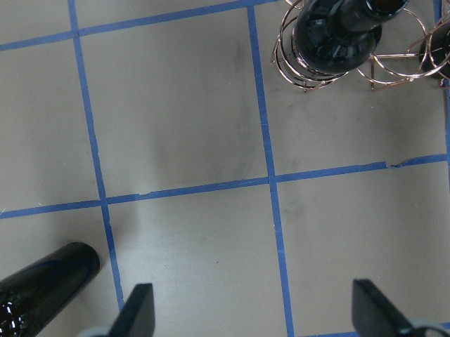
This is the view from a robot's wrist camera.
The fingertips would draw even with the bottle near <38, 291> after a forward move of 0.184 m.
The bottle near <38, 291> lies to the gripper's left.
